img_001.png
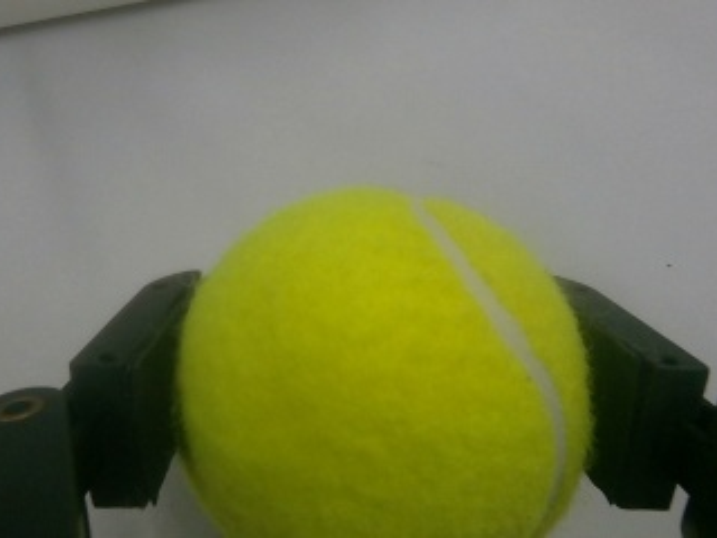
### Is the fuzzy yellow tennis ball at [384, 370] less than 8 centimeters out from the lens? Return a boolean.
true

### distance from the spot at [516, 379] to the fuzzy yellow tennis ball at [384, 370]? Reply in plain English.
Roughly 1.6 centimeters in a straight line.

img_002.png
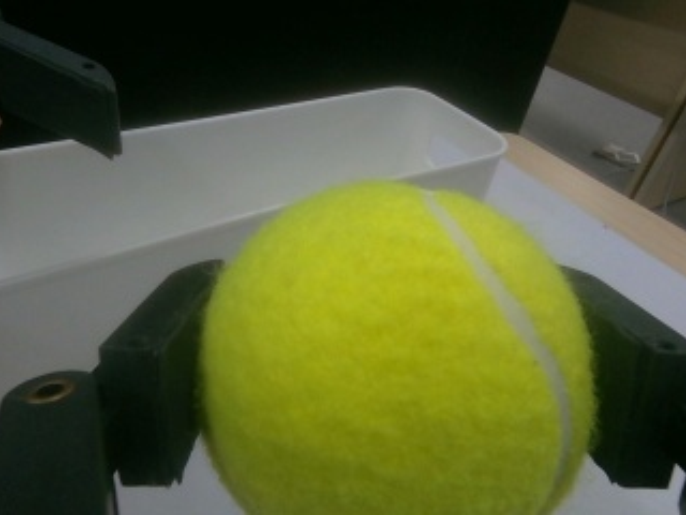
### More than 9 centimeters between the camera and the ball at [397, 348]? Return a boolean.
false

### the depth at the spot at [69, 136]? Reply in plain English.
Roughly 13.5 centimeters.

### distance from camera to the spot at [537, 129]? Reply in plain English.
It's about 218.2 centimeters away.

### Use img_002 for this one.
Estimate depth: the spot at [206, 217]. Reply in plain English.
Maybe 27.8 centimeters.

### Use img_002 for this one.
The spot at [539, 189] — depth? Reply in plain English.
Around 41.3 centimeters.

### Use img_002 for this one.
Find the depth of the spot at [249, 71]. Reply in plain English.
The camera is 103.3 centimeters from the spot at [249, 71].

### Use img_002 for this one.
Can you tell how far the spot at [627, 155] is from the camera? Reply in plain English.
It's about 198.2 centimeters away.

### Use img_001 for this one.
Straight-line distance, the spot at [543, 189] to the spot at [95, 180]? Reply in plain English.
Roughly 14.9 centimeters.

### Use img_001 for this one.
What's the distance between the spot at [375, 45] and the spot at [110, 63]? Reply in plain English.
Close to 10.8 centimeters.

